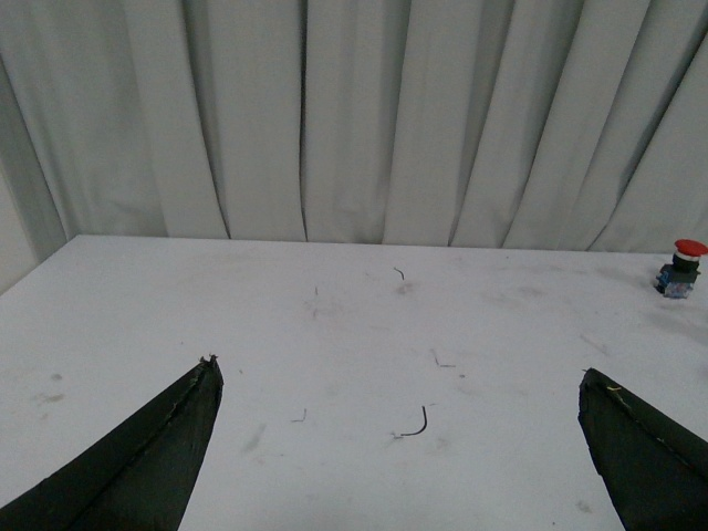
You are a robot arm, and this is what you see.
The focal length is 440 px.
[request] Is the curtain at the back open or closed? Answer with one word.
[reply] Closed
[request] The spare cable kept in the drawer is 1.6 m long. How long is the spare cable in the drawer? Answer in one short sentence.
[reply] The spare cable is 1.6 m long.
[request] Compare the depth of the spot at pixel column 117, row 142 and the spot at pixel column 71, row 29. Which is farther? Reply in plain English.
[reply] The spot at pixel column 117, row 142, it's more distant.
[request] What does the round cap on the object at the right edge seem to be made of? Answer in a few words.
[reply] Red plastic
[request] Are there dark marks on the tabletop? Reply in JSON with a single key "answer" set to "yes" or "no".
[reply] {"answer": "yes"}
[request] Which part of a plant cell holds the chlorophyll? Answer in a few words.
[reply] The chloroplasts
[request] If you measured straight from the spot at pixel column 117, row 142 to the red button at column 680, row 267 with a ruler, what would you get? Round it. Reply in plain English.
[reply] Somewhere around 0.80 m.
